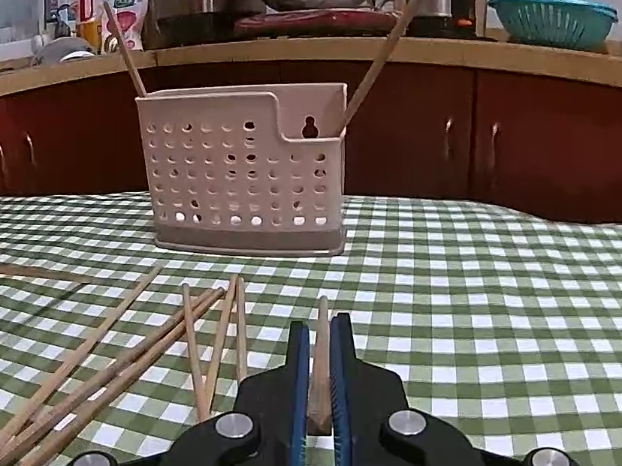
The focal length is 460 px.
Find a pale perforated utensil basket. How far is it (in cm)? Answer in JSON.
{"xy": [244, 173], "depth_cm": 39.4}
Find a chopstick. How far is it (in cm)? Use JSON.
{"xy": [107, 323], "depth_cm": 30.9}
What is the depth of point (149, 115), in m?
0.390
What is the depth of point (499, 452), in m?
0.202
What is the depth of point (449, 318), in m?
0.319
